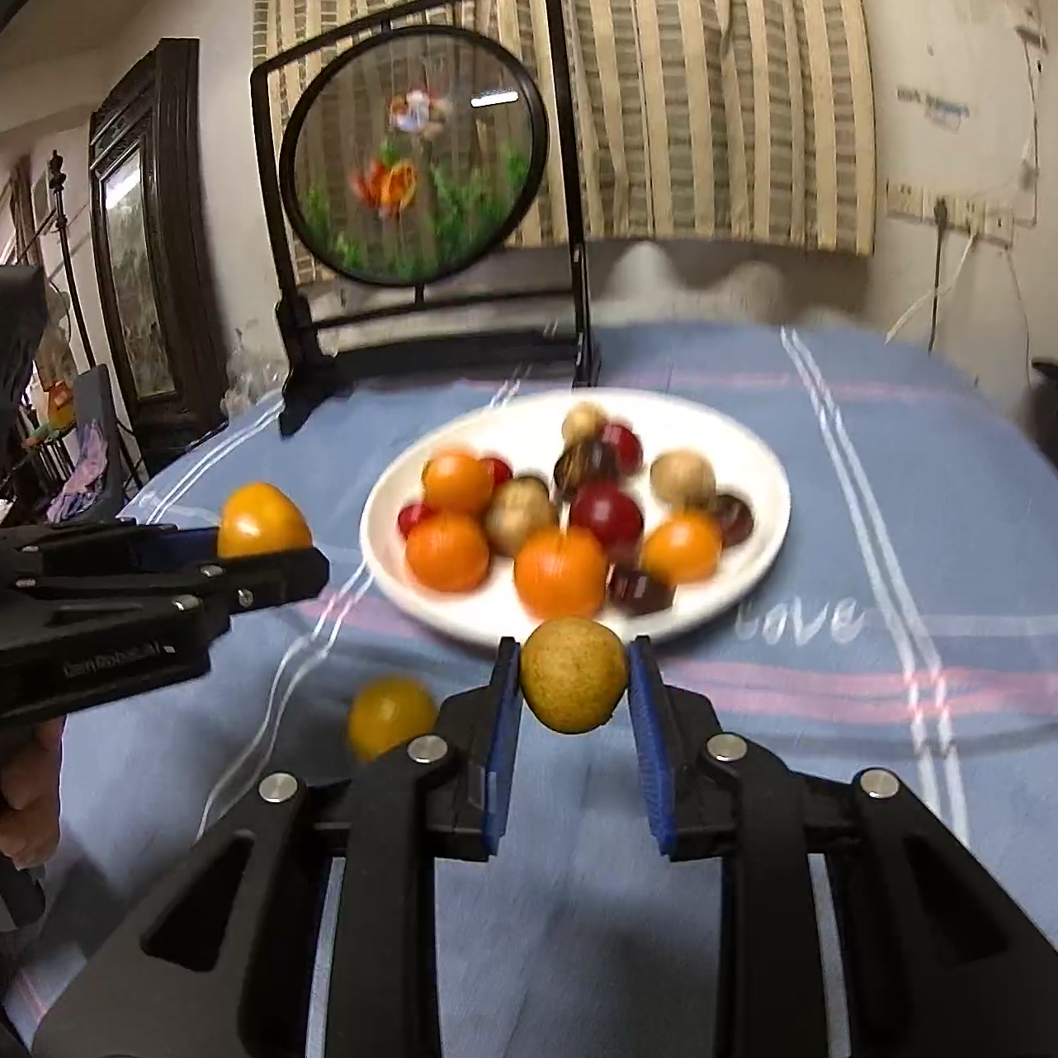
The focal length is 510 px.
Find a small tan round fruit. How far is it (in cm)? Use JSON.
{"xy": [573, 661], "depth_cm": 10.5}
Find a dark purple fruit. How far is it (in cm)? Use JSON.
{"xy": [734, 516], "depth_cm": 26.5}
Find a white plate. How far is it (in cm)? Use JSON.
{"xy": [523, 430], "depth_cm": 38.9}
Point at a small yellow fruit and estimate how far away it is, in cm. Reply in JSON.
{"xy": [394, 709], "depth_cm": 18.3}
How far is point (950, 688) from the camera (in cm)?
17.5
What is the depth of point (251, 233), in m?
1.081
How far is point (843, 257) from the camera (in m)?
0.864
